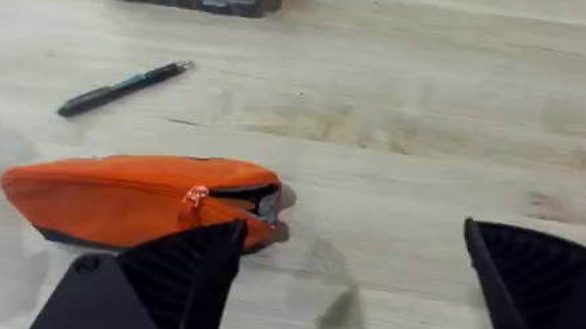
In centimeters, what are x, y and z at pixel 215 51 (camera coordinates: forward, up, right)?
(54.6, 12.3, -8.1)

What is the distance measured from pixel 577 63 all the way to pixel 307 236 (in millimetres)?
336

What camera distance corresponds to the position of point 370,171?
1.548 ft

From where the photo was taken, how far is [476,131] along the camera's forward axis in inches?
18.59

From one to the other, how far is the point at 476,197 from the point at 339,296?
0.161m

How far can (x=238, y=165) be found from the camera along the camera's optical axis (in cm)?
43.3

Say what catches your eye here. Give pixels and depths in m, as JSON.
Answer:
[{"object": "bag", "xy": [138, 193], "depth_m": 0.401}, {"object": "pen", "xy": [126, 86], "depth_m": 0.535}]

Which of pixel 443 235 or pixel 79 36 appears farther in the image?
pixel 79 36

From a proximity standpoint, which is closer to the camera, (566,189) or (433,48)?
(566,189)

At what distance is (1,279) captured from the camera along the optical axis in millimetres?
481

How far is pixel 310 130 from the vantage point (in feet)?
1.629

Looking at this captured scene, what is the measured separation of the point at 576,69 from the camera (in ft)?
1.585

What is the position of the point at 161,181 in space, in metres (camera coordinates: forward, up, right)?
(0.393, -0.013, -0.101)

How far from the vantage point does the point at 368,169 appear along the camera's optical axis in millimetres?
473

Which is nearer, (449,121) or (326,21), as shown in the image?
(449,121)

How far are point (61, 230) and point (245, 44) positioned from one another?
25.9 cm

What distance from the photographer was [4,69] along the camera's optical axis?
0.570 meters

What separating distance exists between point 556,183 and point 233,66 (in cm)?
35.0
